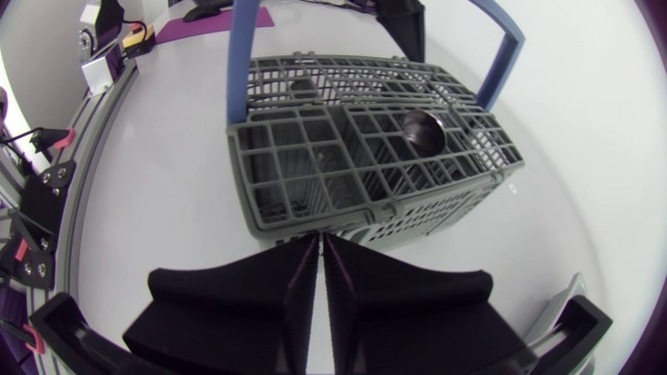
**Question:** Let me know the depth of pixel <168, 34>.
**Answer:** 18.4 inches

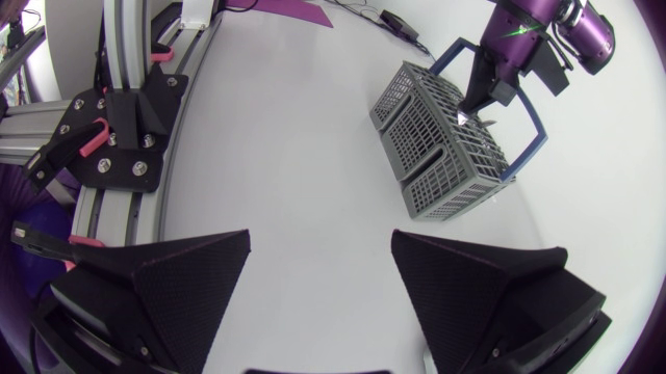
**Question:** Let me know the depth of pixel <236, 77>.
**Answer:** 13.1 inches

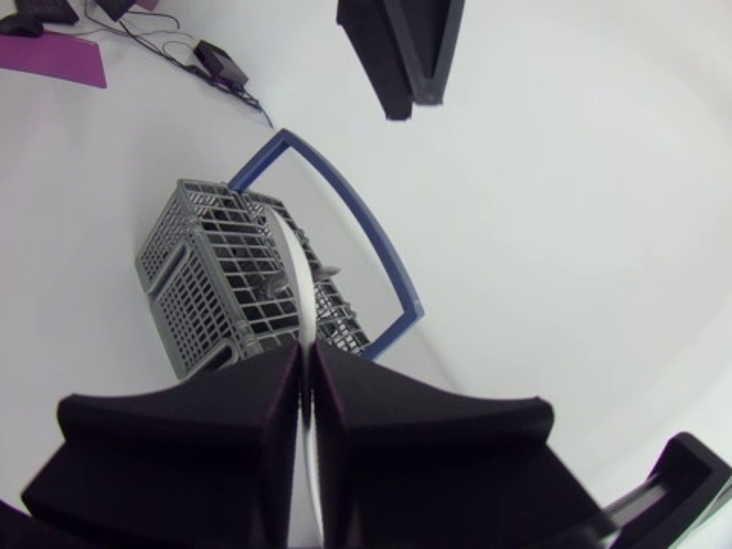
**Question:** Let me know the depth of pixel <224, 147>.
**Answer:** 25.5 inches

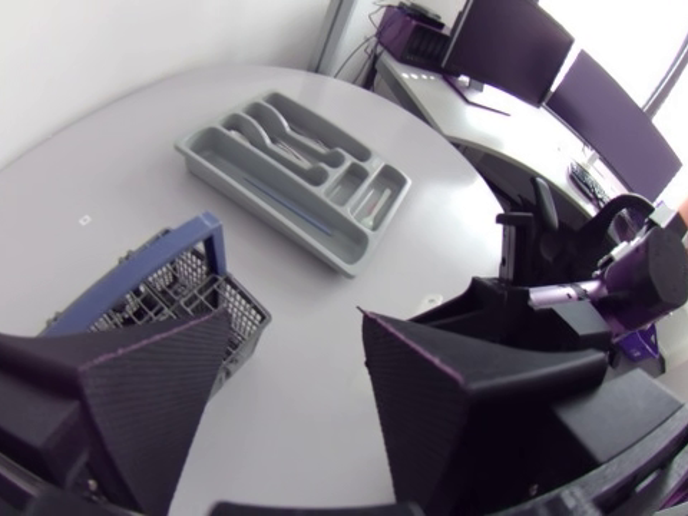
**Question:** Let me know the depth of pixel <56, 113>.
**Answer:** 16.3 inches

